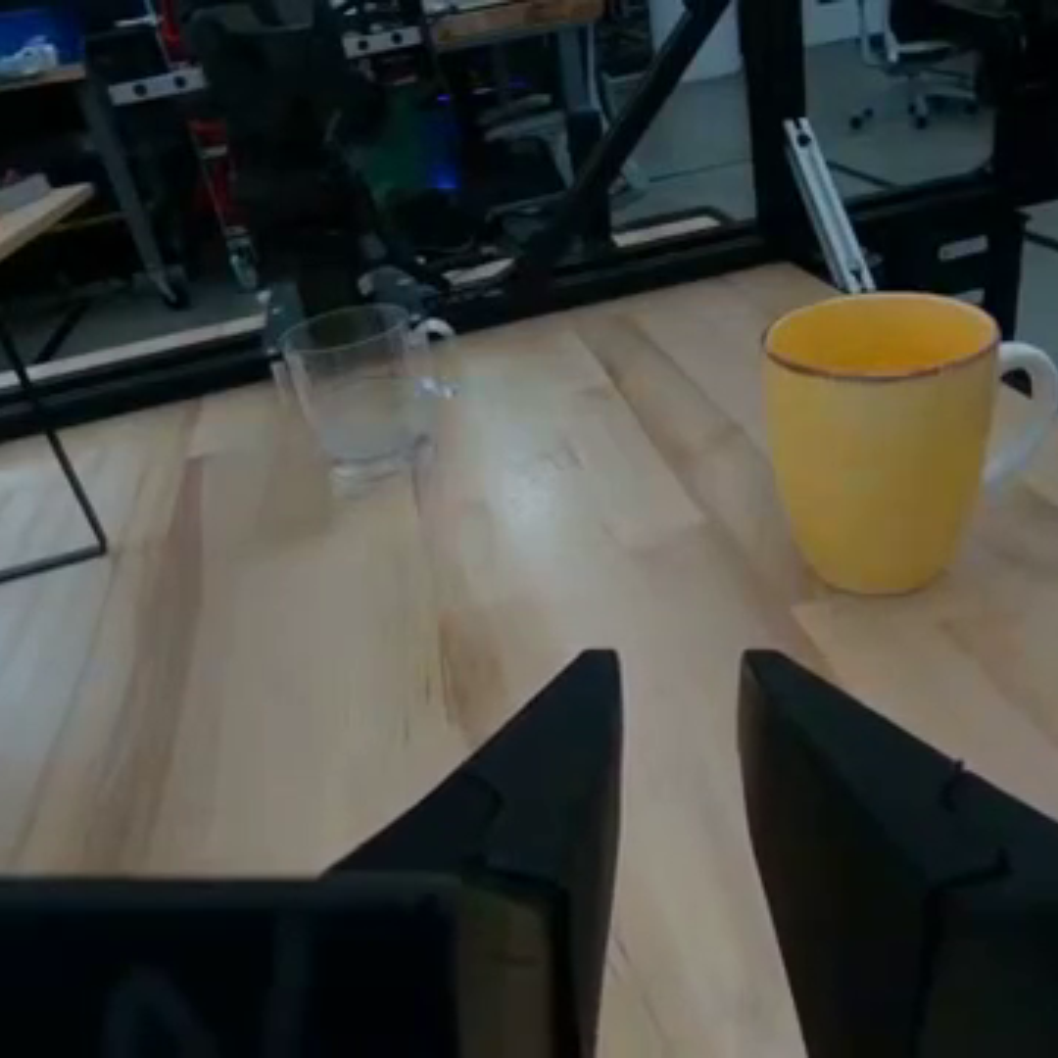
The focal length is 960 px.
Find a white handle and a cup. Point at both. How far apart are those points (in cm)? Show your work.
White handle: at (1024, 357), depth ≈ 38.5 cm
Cup: at (891, 480), depth ≈ 35.5 cm
Gap across the image ≈ 8.2 cm
Depth gap = 38.5 − 35.5 = 3.0 cm
Straight-line distance = √(gap across the image² + depth gap²) = √(8.2² + 3.0²) = 8.7 cm
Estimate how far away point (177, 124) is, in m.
0.53
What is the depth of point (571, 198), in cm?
75.5
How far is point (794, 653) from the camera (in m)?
0.37
